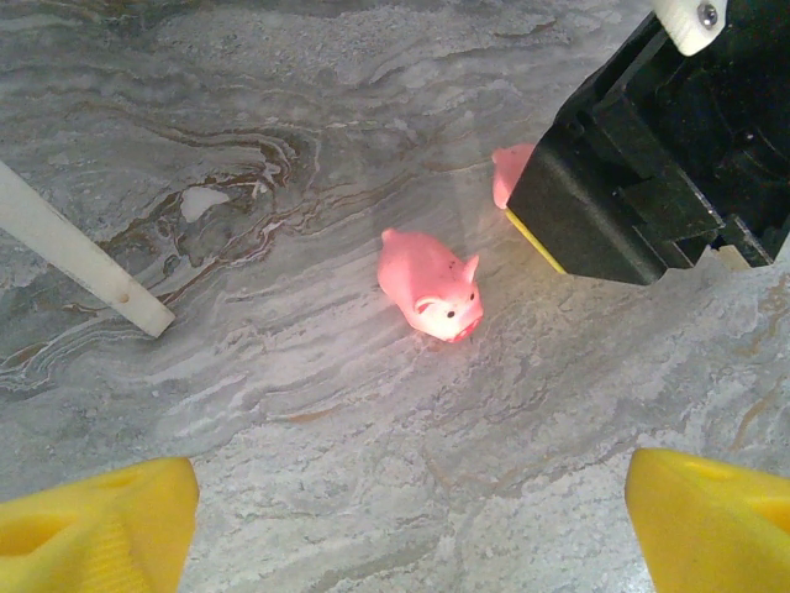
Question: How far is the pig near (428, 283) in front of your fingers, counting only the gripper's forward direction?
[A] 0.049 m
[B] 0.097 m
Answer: B

